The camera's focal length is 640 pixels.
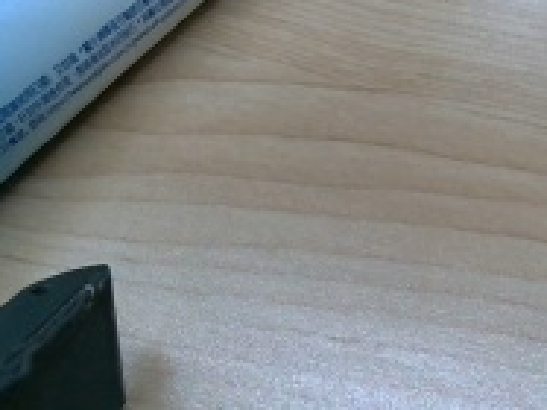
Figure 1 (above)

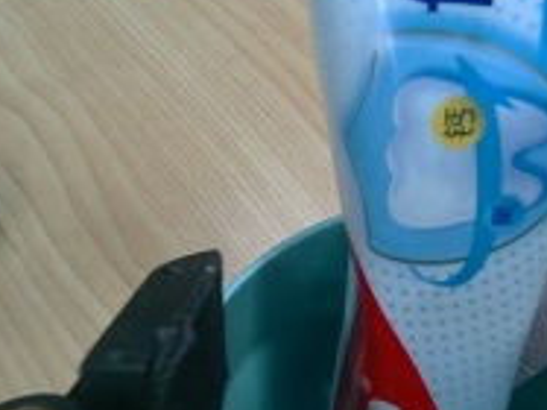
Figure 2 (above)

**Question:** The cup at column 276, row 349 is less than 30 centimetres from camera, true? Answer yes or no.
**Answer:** Yes

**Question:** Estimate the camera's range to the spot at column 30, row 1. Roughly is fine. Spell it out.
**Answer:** Thirty-seven centimetres

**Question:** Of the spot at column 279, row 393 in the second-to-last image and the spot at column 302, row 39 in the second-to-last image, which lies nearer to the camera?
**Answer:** The spot at column 279, row 393 in the second-to-last image

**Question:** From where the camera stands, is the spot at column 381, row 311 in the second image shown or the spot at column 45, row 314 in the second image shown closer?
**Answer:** The spot at column 381, row 311 in the second image shown

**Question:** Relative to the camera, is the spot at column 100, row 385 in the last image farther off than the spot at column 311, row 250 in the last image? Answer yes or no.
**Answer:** No

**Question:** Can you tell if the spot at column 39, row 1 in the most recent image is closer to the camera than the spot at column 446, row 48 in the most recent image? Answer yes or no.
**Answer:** No

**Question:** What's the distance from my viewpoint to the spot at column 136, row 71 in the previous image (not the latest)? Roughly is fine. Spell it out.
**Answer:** Fourteen centimetres

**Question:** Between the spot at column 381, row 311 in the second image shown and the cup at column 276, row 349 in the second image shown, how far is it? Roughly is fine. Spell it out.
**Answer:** Five centimetres

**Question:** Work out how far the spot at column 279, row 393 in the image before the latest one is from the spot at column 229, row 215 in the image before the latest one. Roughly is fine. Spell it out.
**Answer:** Four centimetres

